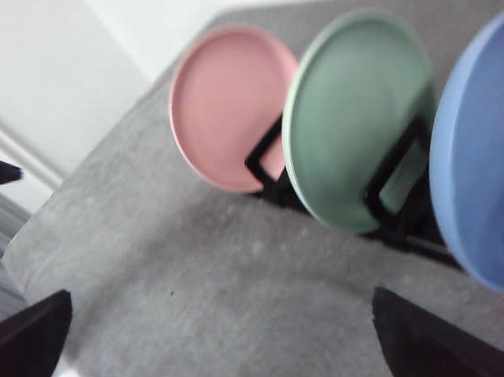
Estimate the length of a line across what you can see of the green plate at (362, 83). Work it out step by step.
Physical size ≈ 19.3 cm
Opposite edges: (306, 207), (403, 21)
Size in pixels = sqrt((403 - 306)^2 + (207 - 21)^2) = 210 px
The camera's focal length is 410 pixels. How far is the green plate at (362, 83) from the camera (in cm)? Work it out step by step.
Distance from the camera = focal length * physical size / size in pixels = 410 * 19.3 / 210 = 37.7 cm
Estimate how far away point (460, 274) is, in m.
0.360
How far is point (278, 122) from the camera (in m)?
0.509
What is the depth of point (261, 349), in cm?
41.1
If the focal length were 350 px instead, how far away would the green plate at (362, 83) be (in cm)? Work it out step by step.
Distance from the camera = focal length * physical size / size in pixels = 350 * 19.3 / 210 = 32.2 cm
